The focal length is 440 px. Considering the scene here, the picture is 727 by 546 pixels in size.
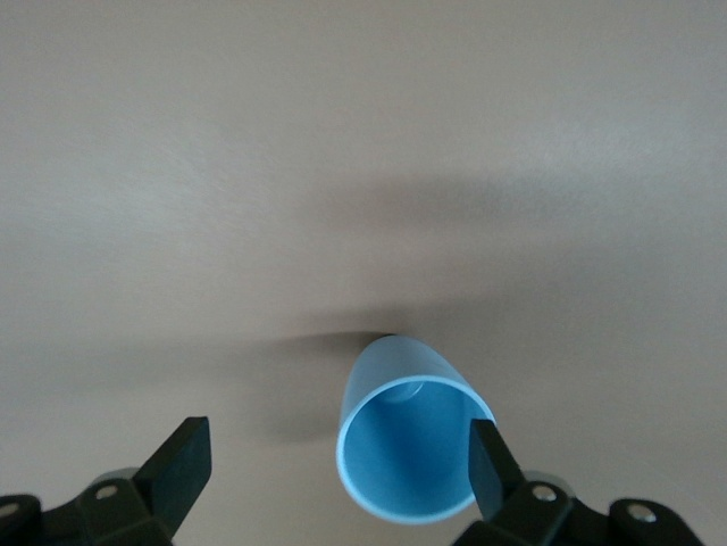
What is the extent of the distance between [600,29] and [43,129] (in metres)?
0.352

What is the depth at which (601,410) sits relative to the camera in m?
0.332

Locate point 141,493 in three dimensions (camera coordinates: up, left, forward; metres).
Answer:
(-0.056, 0.059, 0.114)

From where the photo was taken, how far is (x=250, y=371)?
30.1 centimetres

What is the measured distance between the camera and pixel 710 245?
315mm

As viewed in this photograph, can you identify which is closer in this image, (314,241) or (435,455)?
(435,455)

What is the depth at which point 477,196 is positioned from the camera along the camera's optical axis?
29.3 cm

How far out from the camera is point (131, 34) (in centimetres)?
25.7

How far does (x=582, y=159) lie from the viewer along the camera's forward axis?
29.5 centimetres

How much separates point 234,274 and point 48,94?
150 millimetres

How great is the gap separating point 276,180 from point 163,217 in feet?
0.248

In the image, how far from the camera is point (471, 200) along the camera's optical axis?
29.3 cm

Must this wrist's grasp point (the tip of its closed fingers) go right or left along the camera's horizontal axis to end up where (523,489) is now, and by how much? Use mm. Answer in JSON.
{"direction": "right", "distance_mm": 49}

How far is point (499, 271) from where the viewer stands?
304mm

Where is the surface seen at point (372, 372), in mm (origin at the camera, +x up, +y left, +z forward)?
(-50, -3, 232)

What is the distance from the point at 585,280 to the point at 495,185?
9.5 cm

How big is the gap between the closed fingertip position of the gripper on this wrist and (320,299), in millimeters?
142

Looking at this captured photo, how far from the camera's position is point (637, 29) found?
283 mm

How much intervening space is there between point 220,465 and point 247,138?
0.226 metres

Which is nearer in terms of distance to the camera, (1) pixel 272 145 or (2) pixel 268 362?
(1) pixel 272 145

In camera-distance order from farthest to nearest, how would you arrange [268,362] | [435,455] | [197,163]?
1. [268,362]
2. [197,163]
3. [435,455]

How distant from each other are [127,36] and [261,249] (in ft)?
0.479

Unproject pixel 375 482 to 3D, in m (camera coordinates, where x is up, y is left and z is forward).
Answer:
(-0.105, -0.004, 0.226)

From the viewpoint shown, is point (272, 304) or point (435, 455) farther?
point (272, 304)

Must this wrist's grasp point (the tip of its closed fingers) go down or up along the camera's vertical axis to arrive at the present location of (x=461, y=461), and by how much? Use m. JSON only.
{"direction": "down", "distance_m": 0.035}

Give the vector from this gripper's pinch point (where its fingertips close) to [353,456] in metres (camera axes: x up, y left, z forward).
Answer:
(-0.030, -0.004, 0.062)

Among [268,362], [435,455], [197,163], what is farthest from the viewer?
[268,362]
